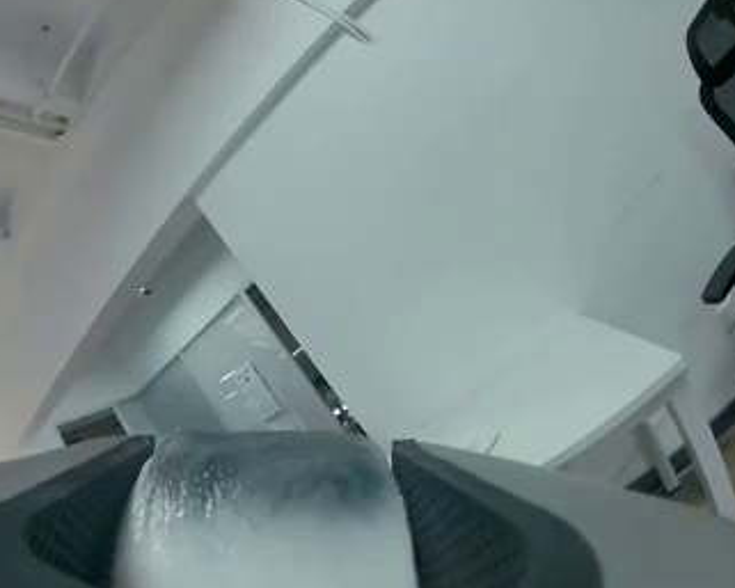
Of the spot at column 488, row 117 and the spot at column 85, row 319, which sits deeper in the scene? The spot at column 85, row 319
How far away does the spot at column 74, row 248 sit from the point where this was shot? 1.65 meters
Which of the spot at column 78, row 28 and the spot at column 275, row 330 is the camera farther from? The spot at column 275, row 330
What's the distance to the spot at column 390, row 56 from the camera position? 1.19 meters
I'd like to know the distance between the spot at column 275, row 330 and the spot at column 78, row 28. 3.29 meters
What's the camera depth reading for the spot at column 342, row 207? 1.31 meters
How much distance lies between the spot at column 390, row 56 and the spot at column 85, row 319, point to point? 2.21 meters
